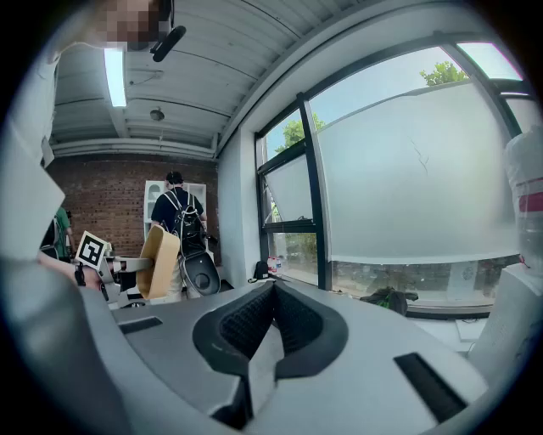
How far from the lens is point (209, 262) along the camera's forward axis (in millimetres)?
1185

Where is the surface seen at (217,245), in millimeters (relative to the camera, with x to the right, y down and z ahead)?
(-1144, 597, 2410)

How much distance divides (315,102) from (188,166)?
2423 millimetres

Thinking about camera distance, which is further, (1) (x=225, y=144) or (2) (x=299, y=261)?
(1) (x=225, y=144)

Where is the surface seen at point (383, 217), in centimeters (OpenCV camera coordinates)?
(80.1, 1.2, 76.8)

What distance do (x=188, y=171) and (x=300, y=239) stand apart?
2.411 m

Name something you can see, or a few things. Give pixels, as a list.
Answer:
- container [159, 260]

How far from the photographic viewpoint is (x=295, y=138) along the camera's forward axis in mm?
1439

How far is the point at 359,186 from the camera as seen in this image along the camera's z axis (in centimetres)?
90.7

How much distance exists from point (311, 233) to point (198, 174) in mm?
2390

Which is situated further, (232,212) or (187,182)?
(187,182)

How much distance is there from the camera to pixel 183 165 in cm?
210.3

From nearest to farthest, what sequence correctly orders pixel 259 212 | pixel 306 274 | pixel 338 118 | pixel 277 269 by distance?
pixel 338 118 → pixel 306 274 → pixel 277 269 → pixel 259 212

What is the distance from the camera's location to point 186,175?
213.2 centimetres

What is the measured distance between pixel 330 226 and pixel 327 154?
27.14 inches

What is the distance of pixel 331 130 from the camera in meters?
1.051

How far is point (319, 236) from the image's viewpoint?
3.485ft

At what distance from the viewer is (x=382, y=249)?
76.3cm
